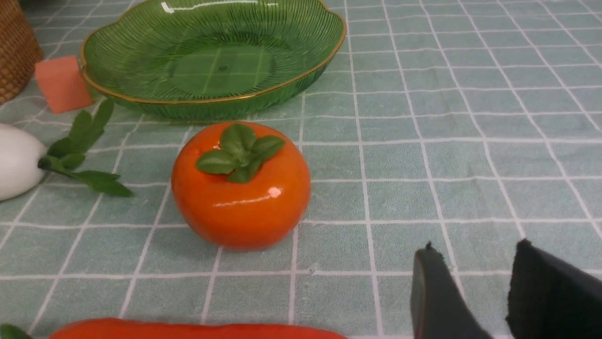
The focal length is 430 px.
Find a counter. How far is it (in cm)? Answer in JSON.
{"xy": [447, 141], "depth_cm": 34.4}
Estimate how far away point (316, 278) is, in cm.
25.9
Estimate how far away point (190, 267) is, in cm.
27.0
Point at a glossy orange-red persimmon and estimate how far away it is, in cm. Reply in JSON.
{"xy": [239, 197], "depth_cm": 23.8}
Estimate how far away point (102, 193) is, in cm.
32.3
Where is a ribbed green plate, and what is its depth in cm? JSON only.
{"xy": [140, 47], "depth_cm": 45.4}
